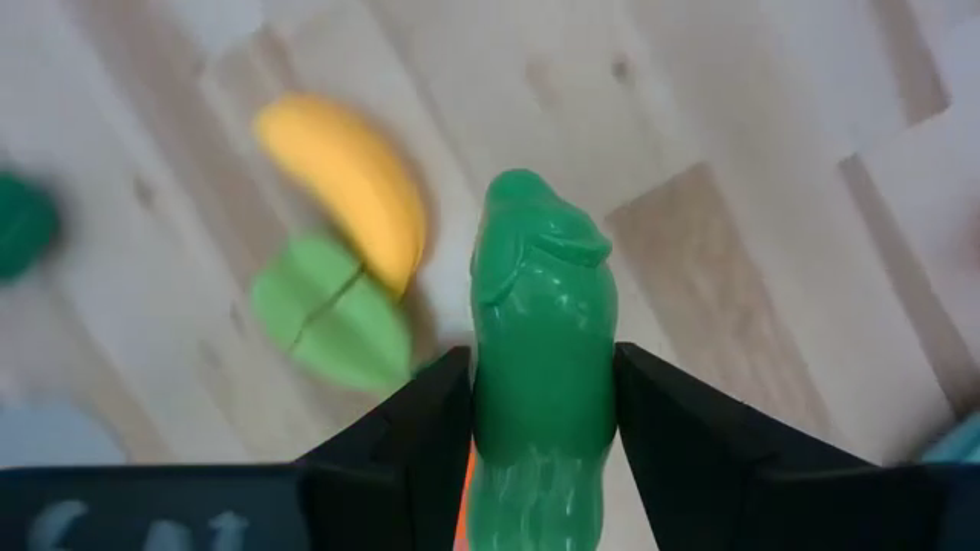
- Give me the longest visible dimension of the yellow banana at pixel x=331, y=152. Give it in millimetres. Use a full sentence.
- In real life, the yellow banana at pixel x=331, y=152 is about 84 millimetres long.
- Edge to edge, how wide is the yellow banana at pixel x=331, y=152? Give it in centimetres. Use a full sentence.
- The estimated width of the yellow banana at pixel x=331, y=152 is 4 centimetres.
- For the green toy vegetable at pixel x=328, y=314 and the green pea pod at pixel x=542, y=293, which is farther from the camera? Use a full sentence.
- Comparing the green toy vegetable at pixel x=328, y=314 with the green pea pod at pixel x=542, y=293, the object at greater depth is the green toy vegetable.
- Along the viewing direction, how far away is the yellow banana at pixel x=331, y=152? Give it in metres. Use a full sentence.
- The yellow banana at pixel x=331, y=152 sits 0.19 metres from the camera.
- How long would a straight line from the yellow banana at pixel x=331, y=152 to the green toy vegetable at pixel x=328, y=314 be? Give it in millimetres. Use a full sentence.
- The 3D distance between the yellow banana at pixel x=331, y=152 and the green toy vegetable at pixel x=328, y=314 comes to 65 millimetres.
